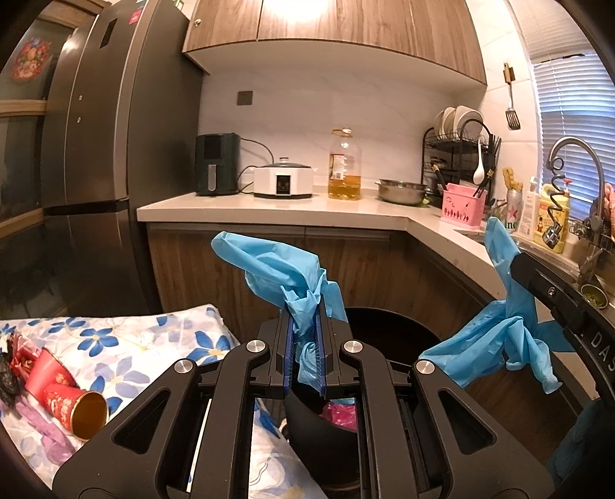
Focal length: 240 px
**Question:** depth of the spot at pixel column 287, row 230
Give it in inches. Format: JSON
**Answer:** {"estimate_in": 30.0}

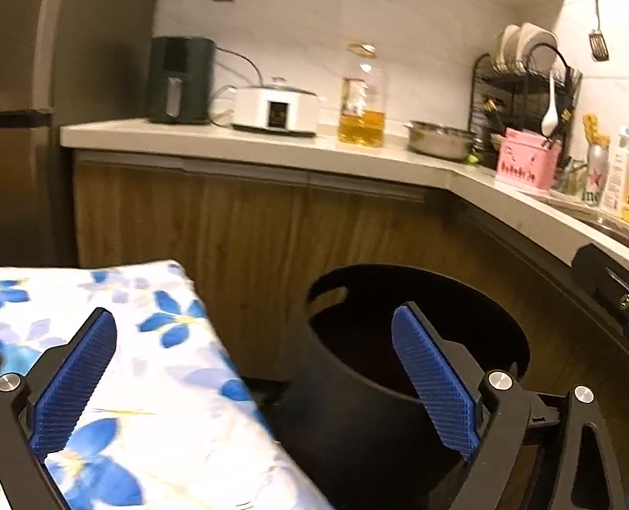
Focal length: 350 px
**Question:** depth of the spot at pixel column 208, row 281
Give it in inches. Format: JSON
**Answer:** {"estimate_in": 34.1}

